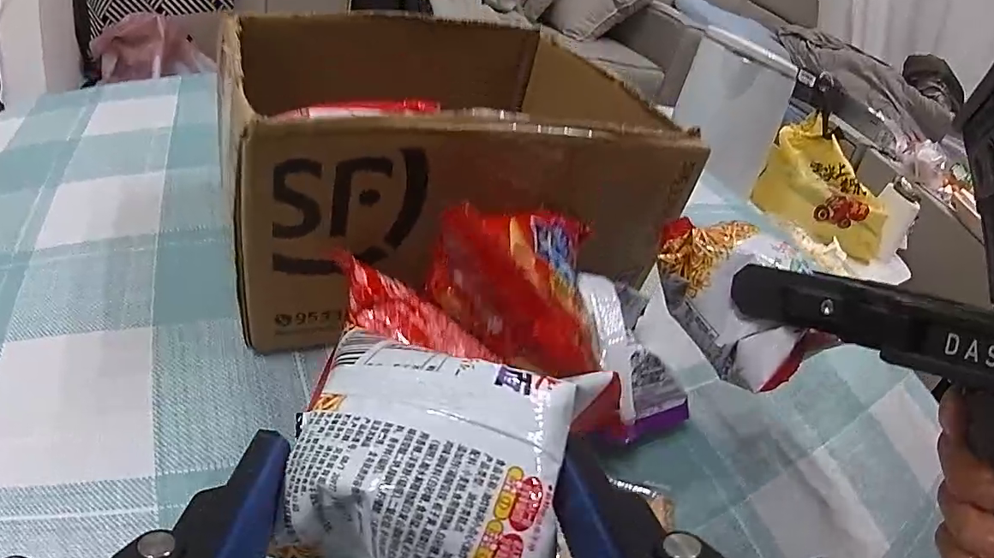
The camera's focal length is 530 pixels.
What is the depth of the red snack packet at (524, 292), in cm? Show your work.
Physical span ≈ 5.5 cm
Opposite edges: (427, 283), (578, 297)
Span in the image = √((578 - 427)² + (297 - 283)²) = 152 px
Depth = focal length × physical span / span in the image = 530 × 5.5 / 152 = 19.2 cm
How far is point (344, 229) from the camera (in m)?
0.223
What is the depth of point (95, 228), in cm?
32.1
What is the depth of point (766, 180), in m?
0.803
